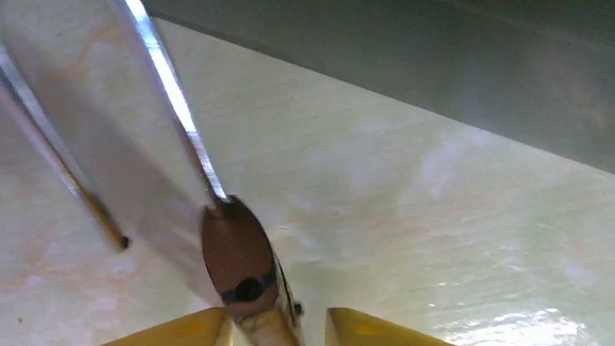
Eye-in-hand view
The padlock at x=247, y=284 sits 1.1 cm from the gripper's fingertips.
